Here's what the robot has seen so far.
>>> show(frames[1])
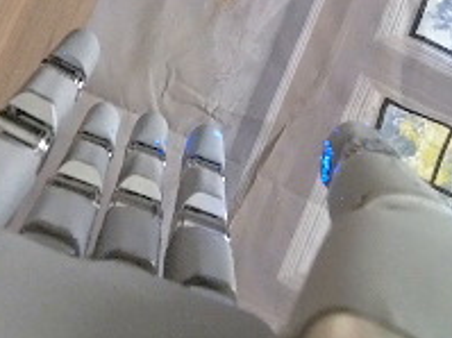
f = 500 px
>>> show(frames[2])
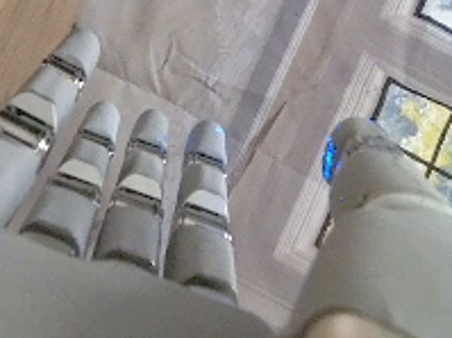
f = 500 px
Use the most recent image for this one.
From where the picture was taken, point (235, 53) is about 19in away.
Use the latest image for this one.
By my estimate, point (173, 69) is 18in from the camera.
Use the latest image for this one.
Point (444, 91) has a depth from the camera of 20in.
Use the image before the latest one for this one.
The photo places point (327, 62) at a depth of 20in.
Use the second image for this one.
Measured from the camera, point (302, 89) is 19in away.
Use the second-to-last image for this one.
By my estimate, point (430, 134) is 20in from the camera.
